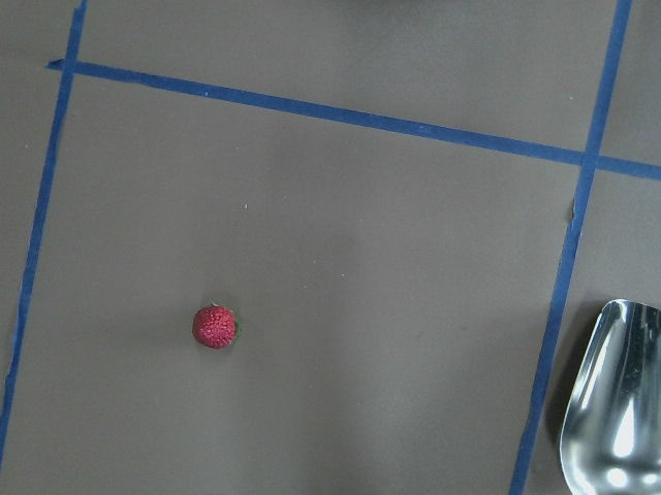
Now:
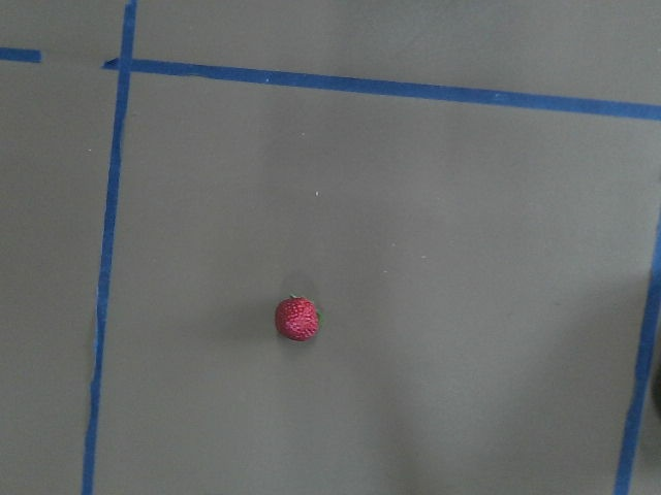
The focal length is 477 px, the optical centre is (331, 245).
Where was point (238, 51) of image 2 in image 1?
[180, 63]
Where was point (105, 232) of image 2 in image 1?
[34, 228]
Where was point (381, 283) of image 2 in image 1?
[301, 297]
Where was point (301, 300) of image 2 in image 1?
[220, 309]
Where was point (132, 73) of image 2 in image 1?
[75, 75]
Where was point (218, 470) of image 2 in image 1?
[127, 473]
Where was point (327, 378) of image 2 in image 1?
[242, 387]
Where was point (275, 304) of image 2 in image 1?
[194, 311]
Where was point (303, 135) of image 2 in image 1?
[236, 149]
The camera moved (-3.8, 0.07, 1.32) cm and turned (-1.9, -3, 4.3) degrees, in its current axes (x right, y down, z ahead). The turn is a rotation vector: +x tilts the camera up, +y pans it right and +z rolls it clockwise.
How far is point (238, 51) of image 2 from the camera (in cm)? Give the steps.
Same point in image 1: (180, 63)
Lens distortion: small
With the camera's turn undone = (180, 63) rotated by (1.9, 3, -4.3) degrees = (192, 59)
Parallax in x = 192 - 238 = -46 px
Pixels from centre = 192 - 331 = -139 px
Depth = (focal length * move right - pixels from centre * move ahead) / parallax = (477 * (-3.8) - (-139) * 1.32) / (-46) = (-1812.6 - (-183.48)) / (-46) = -1629.12 / (-46) = 35.4 cm
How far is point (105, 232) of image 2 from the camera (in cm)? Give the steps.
Same point in image 1: (34, 228)
Lens distortion: small
With the camera's turn undone = (34, 228) rotated by (1.9, 3, -4.3) degrees = (66, 234)
Parallax in x = 66 - 105 = -39 px
Pixels from centre = 66 - 331 = -265 px
Depth = (focal length * move right - pixels from centre * move ahead) / parallax = (477 * (-3.8) - (-265) * 1.32) / (-39) = (-1812.6 - (-349.8)) / (-39) = -1462.8 / (-39) = 37.5 cm
